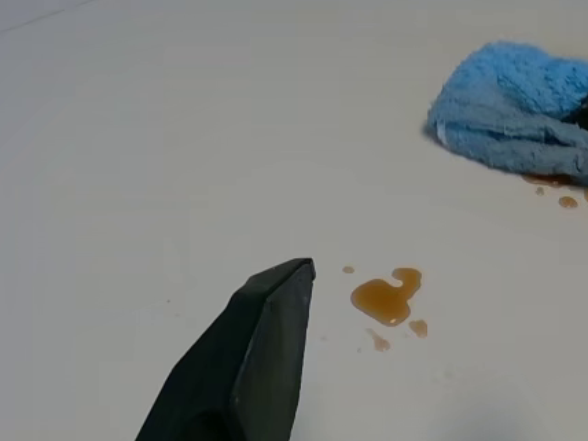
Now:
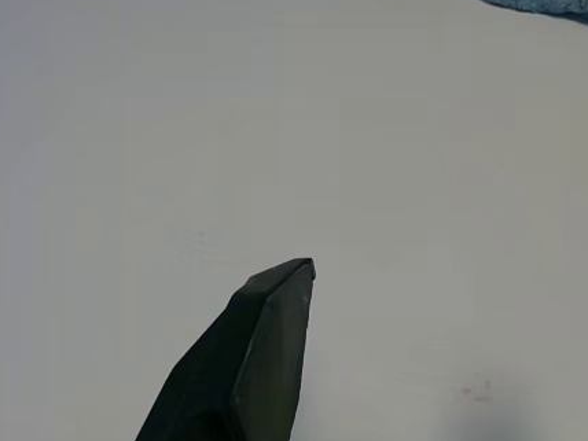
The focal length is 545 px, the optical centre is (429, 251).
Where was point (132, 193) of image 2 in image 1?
[152, 242]
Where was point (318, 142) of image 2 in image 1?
[336, 188]
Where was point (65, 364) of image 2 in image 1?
[86, 424]
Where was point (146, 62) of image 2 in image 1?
[162, 109]
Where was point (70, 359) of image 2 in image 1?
[91, 418]
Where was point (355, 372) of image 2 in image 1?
[385, 428]
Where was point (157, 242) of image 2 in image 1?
[178, 293]
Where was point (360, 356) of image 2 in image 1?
[390, 411]
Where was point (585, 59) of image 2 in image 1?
out of view
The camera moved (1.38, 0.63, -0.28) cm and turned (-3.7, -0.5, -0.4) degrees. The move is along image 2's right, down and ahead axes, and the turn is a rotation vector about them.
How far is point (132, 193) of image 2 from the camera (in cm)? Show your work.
Same point in image 1: (152, 242)
Lens distortion: small
Without the rotation = (152, 242) rotated by (3.7, 0.5, 0.4) degrees = (157, 205)
Disparity in x = 157 - 132 = 25 px
Pixels from centre = 157 - 429 = -272 px
Depth = (focal length × move right - pixels from centre × move ahead) / disparity = (545 × 1.38 - (-272) × (-0.28)) / 25 = (752.1 - 76.16) / 25 = 675.94 / 25 = 27.0 cm
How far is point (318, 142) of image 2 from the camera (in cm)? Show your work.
Same point in image 1: (336, 188)
Lens distortion: small
Without the rotation = (336, 188) rotated by (3.7, 0.5, 0.4) degrees = (341, 151)
Disparity in x = 341 - 318 = 23 px
Pixels from centre = 341 - 429 = -88 px
Depth = (focal length × move right - pixels from centre × move ahead) / disparity = (545 × 1.38 - (-88) × (-0.28)) / 23 = (752.1 - 24.64) / 23 = 727.46 / 23 = 31.6 cm
